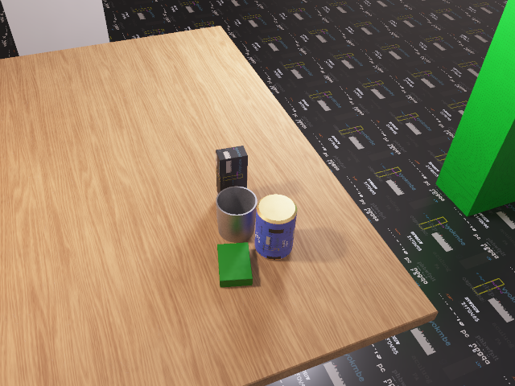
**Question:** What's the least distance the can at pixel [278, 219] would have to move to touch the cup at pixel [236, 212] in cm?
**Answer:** about 0.9 cm

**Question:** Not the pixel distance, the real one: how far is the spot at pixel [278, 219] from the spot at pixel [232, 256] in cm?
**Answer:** about 12.1 cm

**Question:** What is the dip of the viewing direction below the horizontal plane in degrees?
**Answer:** about 44 degrees

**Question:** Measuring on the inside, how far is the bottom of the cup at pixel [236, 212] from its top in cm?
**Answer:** about 7.4 cm

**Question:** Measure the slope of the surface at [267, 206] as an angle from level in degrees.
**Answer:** about 0 degrees

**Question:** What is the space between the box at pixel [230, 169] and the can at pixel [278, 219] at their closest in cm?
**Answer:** about 8.8 cm

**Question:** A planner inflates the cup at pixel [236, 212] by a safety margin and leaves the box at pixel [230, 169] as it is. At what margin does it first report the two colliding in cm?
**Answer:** about 2.2 cm

